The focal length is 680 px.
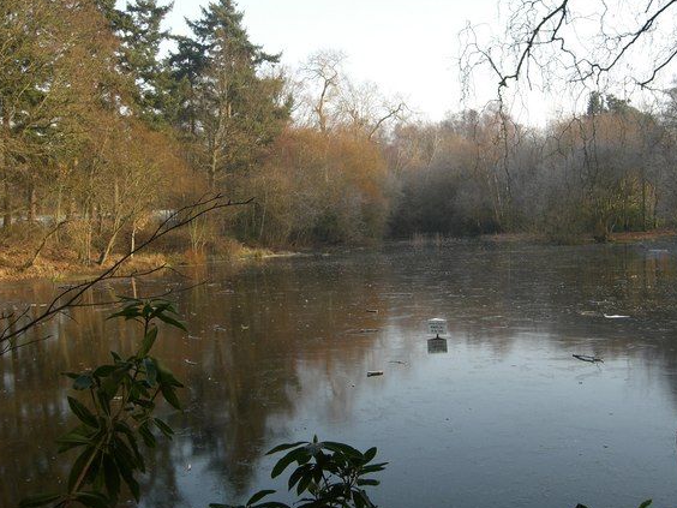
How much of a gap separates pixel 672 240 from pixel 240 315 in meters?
28.3

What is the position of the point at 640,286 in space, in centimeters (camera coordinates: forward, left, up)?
(1768, -788, -85)

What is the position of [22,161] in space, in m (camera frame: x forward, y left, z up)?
(23.48, 10.86, 3.17)

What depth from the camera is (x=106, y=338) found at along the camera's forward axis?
12.4m

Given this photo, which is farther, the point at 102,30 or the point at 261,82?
the point at 261,82

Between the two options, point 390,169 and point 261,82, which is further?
point 390,169

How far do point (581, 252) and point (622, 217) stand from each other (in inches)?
329

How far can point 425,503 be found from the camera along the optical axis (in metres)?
5.28

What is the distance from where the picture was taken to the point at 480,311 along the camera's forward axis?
14.5 m

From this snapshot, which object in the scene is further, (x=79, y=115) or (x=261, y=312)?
(x=79, y=115)

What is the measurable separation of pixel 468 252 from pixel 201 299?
18.5m

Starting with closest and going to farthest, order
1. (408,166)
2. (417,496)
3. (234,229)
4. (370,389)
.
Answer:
(417,496)
(370,389)
(234,229)
(408,166)

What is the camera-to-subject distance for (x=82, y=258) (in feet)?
86.1

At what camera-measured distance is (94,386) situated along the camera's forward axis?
5.24 ft

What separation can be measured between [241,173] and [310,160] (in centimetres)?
437

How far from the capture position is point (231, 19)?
3917 cm

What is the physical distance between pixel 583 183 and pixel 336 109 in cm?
4400

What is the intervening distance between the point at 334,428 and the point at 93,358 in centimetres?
506

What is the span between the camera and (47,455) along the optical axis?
6383mm

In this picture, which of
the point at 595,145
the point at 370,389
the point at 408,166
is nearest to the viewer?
the point at 595,145

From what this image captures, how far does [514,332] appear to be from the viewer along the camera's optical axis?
1208 cm

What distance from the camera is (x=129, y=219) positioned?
1052 inches

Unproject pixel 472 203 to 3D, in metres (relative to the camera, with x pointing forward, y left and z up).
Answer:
(46.91, -9.25, 3.48)
